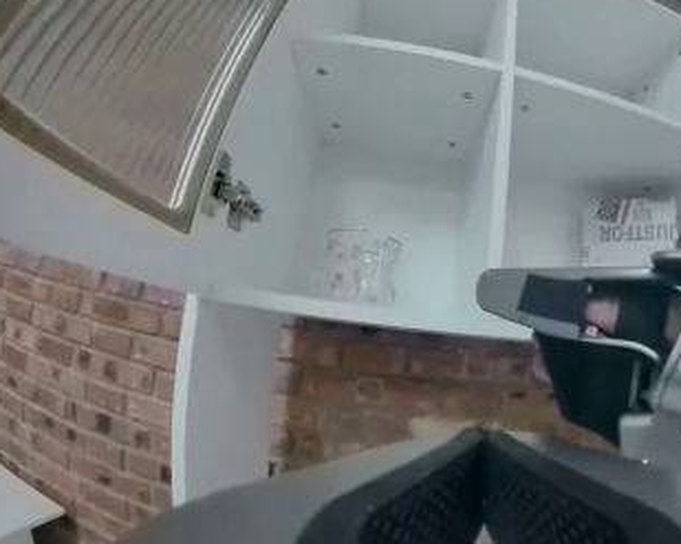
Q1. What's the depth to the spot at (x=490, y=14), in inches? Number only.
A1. 20.5

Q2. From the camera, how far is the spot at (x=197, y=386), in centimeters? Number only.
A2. 34.6

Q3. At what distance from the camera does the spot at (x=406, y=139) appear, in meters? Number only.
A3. 0.545

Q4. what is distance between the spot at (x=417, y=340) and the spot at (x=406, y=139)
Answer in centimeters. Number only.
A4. 35.7

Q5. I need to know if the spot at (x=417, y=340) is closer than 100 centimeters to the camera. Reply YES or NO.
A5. YES

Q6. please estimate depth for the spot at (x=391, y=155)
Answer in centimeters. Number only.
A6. 59.5

